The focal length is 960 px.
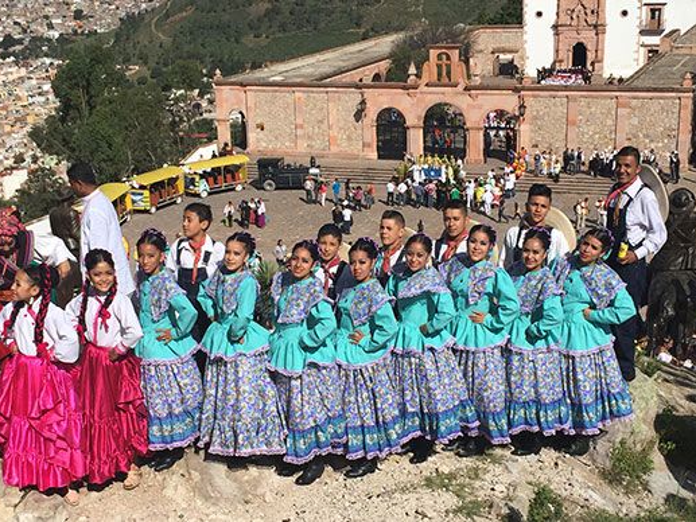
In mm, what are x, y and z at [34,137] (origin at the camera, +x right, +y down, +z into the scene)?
(-17739, -6967, 54369)

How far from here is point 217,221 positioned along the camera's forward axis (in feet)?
94.8

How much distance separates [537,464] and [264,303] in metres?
2.64

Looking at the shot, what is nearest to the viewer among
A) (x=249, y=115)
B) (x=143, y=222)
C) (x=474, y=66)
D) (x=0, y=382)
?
(x=0, y=382)

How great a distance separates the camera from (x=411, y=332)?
7314 mm

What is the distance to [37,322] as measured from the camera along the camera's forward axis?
22.3 feet

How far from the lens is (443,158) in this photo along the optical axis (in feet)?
109

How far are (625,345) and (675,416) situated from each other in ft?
3.61

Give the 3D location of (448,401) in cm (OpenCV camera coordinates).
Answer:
(78, 109, 744)

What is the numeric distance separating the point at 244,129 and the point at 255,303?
3353 centimetres

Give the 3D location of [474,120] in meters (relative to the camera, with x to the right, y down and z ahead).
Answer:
(4.46, -4.96, 33.92)

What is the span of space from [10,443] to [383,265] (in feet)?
10.2

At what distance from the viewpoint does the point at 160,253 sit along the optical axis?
7.26 m

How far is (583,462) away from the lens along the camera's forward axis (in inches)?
317

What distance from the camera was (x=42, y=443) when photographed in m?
6.89

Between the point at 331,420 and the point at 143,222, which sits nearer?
the point at 331,420

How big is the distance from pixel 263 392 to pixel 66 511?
1666 mm

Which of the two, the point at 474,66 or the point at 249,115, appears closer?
the point at 249,115

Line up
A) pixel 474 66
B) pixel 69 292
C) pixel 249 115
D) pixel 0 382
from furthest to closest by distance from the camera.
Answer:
1. pixel 474 66
2. pixel 249 115
3. pixel 69 292
4. pixel 0 382

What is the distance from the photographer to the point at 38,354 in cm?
684

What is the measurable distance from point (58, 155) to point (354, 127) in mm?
24455

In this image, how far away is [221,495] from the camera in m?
7.36

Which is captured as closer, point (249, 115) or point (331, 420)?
point (331, 420)
